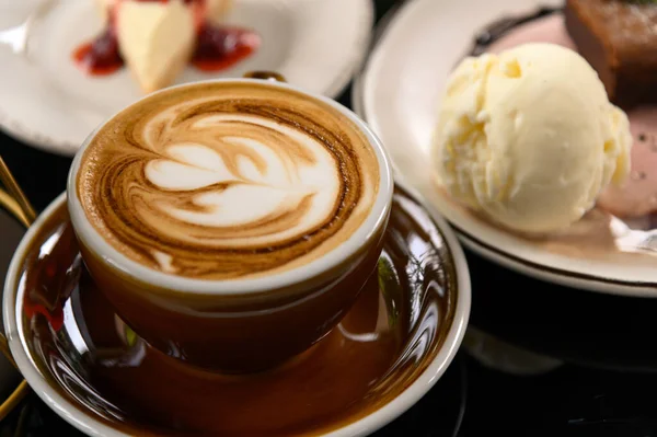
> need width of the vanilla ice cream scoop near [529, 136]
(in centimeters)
7.1 cm.
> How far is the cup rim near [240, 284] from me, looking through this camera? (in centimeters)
30.0 cm.
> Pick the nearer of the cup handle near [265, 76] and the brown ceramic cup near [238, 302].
The brown ceramic cup.
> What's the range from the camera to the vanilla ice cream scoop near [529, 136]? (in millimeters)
405 mm.
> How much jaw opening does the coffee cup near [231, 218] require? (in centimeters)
9.4 cm.
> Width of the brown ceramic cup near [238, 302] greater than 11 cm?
No.
